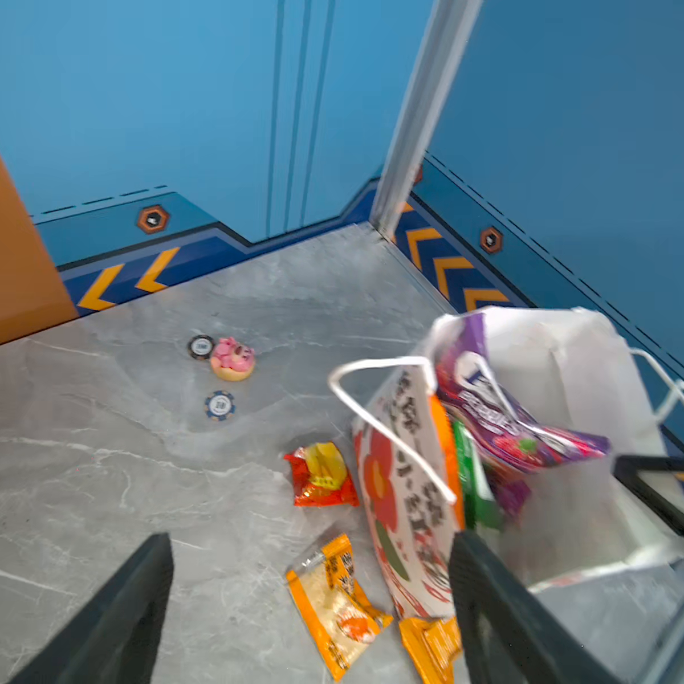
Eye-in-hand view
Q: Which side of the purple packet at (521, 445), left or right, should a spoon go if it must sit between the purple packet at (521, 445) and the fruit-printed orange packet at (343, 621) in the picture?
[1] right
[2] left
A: 2
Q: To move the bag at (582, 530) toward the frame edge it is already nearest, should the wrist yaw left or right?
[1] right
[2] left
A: 2
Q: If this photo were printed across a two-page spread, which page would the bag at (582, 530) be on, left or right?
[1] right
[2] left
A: 1
